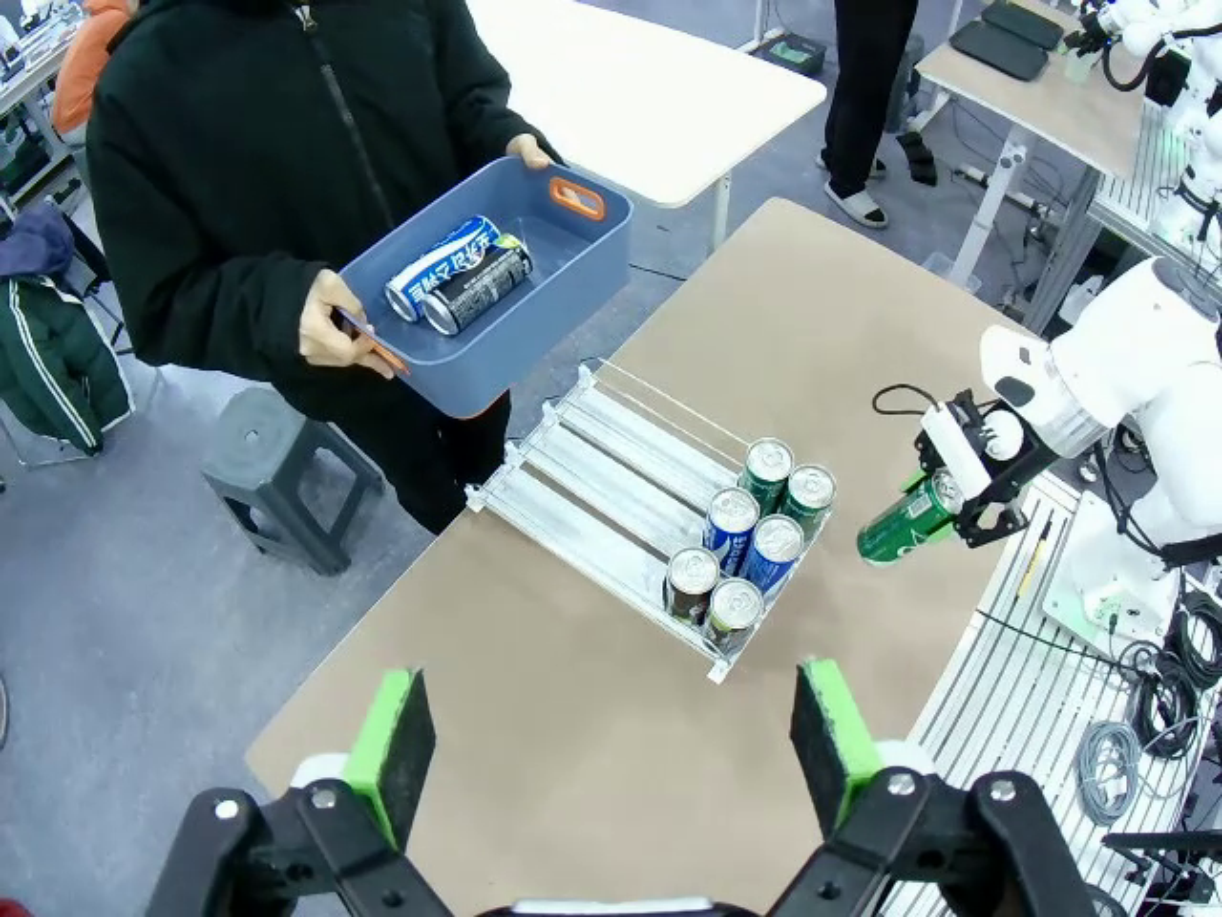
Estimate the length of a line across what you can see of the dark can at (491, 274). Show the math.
Physical span ≈ 13.0 cm
Endpoints: (430, 323), (524, 249)
Apparent span = √((524 − 430)² + (323 − 249)²) = 120 px
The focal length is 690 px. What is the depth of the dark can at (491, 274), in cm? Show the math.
Depth = focal length × physical span ÷ apparent span = 690 × 13.0 ÷ 120 = 74.8 cm
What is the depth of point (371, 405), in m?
0.960
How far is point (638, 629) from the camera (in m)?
0.771
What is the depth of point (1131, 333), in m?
0.395
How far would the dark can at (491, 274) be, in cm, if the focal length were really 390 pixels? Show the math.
Depth = focal length × physical span ÷ apparent span = 390 × 13.0 ÷ 120 = 42.2 cm
